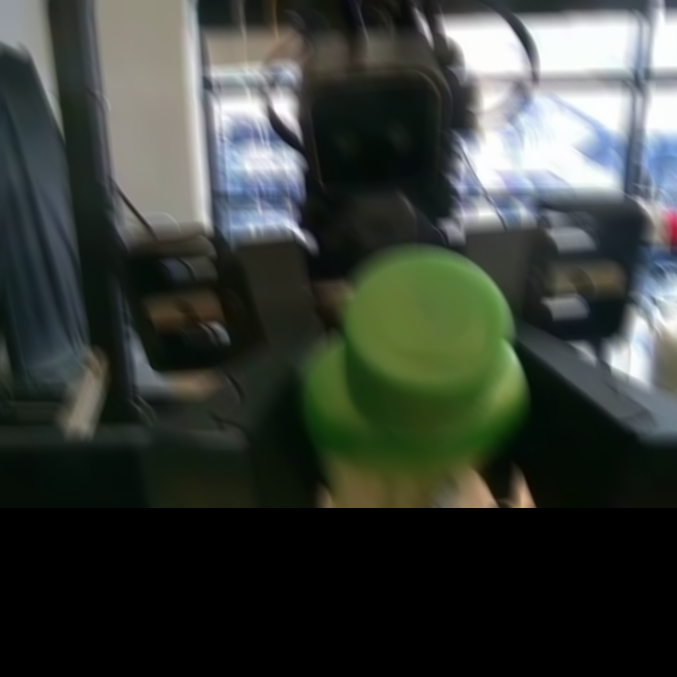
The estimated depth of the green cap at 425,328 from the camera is 6.1cm.
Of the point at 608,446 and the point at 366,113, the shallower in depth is the point at 608,446.
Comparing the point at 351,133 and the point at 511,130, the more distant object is the point at 511,130.
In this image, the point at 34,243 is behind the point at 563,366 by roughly 236.7cm.
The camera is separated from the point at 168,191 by 322.0cm.
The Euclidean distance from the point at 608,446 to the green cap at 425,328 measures 3.0cm.
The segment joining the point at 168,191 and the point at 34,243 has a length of 95.5cm.
